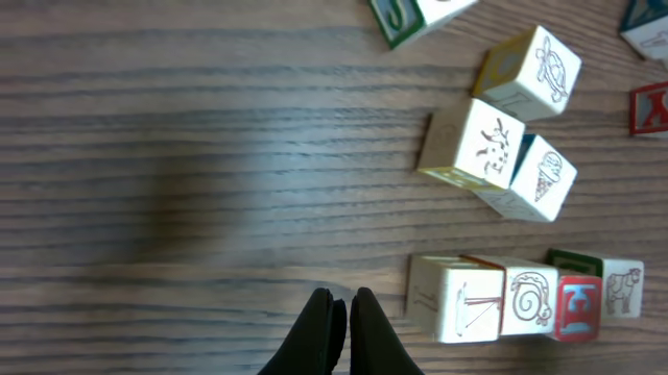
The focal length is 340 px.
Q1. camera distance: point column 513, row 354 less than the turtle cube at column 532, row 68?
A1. No.

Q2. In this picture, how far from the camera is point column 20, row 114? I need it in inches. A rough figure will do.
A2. About 5 in.

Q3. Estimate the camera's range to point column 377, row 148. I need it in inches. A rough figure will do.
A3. Roughly 6 in.

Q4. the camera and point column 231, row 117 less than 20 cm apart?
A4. Yes.

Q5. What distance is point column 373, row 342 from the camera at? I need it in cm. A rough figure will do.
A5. It's about 6 cm away.

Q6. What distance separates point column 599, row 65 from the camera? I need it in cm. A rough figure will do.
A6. That's 20 cm.

